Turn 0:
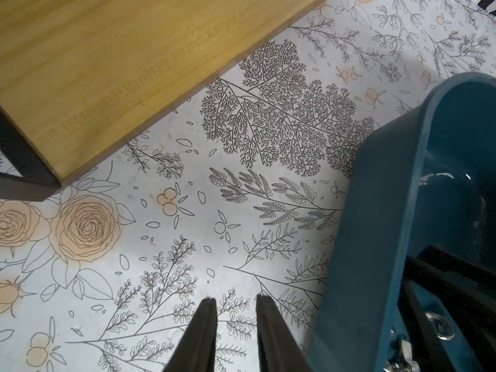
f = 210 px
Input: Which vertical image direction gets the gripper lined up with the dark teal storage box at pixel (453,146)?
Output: up
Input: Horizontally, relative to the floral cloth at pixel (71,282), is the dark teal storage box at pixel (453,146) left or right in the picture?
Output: right
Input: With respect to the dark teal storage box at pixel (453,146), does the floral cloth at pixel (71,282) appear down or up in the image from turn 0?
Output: down
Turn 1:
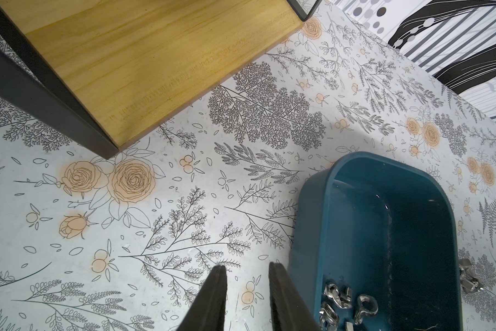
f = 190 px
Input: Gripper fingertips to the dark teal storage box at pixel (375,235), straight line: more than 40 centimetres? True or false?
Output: false
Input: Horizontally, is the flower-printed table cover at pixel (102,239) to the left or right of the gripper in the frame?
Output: left
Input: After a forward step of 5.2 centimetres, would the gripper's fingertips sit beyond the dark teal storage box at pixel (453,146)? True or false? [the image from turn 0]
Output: false
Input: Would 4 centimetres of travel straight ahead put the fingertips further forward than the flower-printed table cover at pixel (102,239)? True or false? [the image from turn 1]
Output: false
